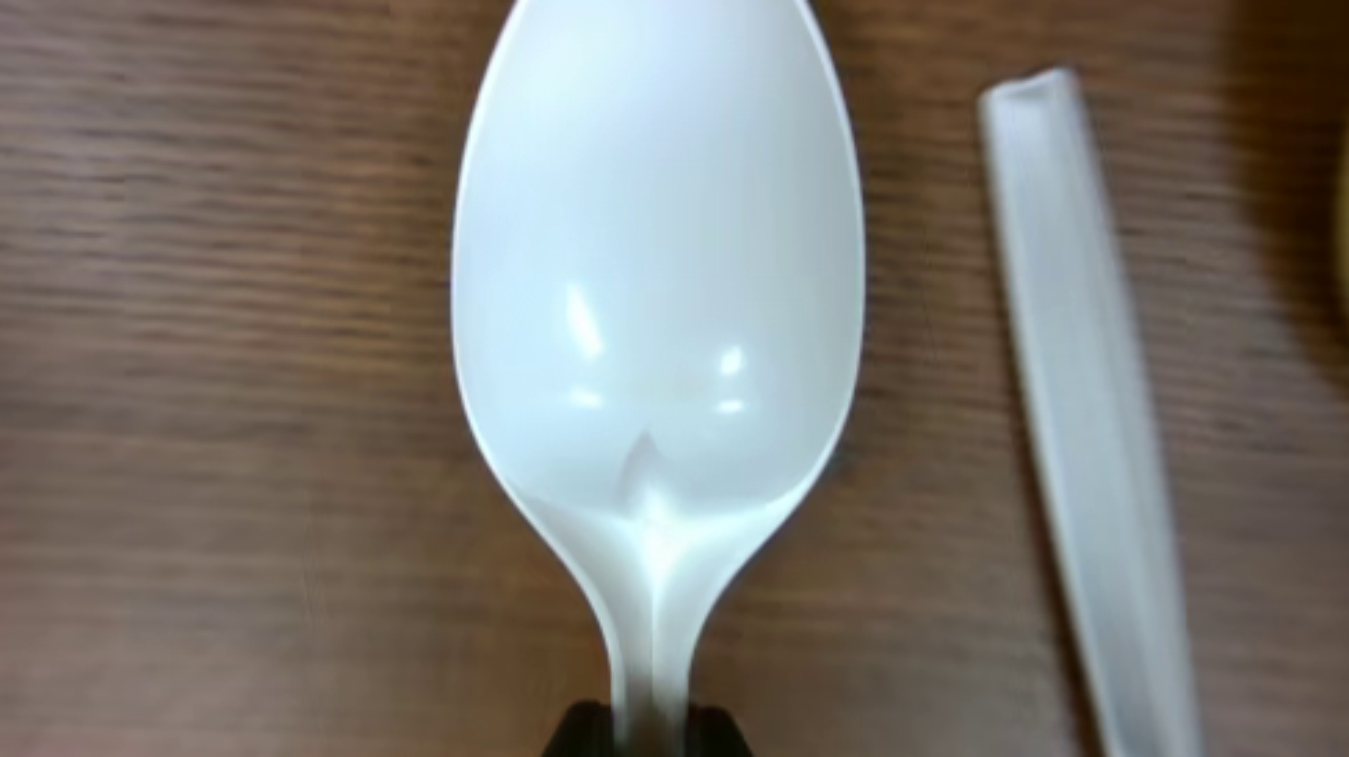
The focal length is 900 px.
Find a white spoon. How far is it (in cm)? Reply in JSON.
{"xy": [659, 230], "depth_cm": 8.0}
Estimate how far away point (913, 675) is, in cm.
10.3
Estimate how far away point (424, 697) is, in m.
0.10
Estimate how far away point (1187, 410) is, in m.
0.10
